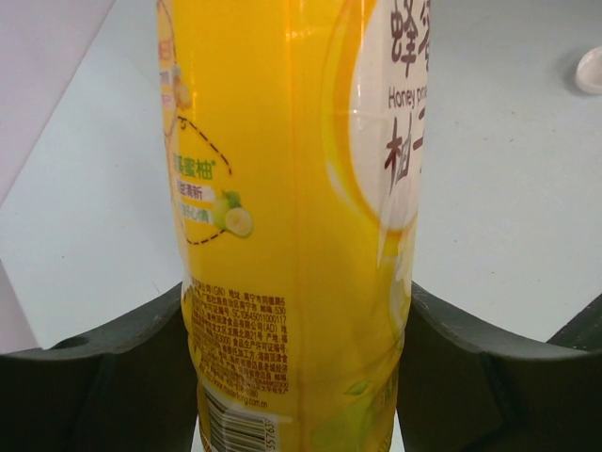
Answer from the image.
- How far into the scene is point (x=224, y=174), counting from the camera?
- 2.7 inches.
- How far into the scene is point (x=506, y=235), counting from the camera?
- 11.5 inches.
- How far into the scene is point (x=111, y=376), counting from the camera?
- 2.5 inches.
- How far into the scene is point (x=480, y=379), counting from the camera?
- 2.5 inches.
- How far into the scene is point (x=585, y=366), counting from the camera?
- 1.7 inches.
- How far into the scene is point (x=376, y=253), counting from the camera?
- 2.9 inches.
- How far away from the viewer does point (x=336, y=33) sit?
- 2.4 inches.
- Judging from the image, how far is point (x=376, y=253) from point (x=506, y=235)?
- 10.3 inches.
